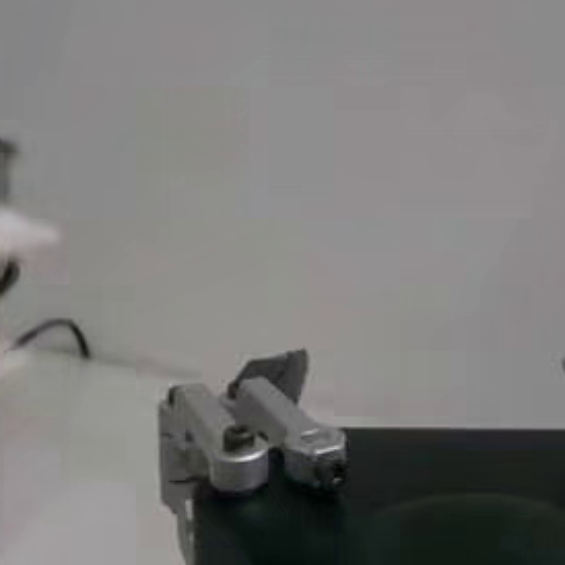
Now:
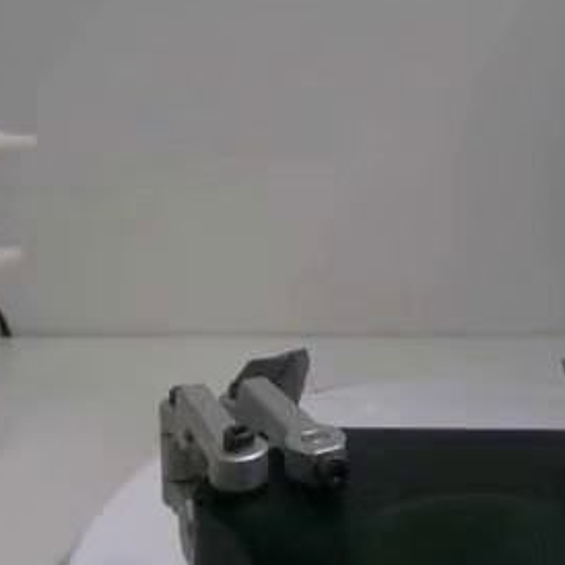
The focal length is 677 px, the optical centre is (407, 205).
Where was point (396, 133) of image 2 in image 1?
[514, 211]
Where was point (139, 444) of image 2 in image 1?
out of view
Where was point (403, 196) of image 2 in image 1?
[511, 284]
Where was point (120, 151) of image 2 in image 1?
[214, 188]
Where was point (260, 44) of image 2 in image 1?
[374, 91]
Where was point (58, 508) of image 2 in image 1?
out of view
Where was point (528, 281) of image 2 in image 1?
out of view
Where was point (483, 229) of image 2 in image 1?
out of view
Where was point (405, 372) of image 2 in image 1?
hidden
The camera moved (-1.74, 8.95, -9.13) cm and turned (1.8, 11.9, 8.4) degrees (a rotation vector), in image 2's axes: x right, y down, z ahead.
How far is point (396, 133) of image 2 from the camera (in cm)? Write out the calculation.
Match in image 1: (514, 211)
Lens distortion: small
With the camera's turn undone = (514, 211) rotated by (-1.8, -11.9, -8.4) degrees = (374, 227)
Shift in y = 227 - 133 = 94 px
Pixels from centre = 227 - 205 = 22 px
Depth = (focal length × move down - pixels from centre × move ahead) / shift = (677 × 8.95 - 22 × (-9.13)) / 94 = (6059.15 - (-200.86)) / 94 = 6260.01 / 94 = 66.6 cm
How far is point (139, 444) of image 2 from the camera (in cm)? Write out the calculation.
Match in image 1: out of view, so can't triangulate
Estimated depth ≈ 43.2 cm
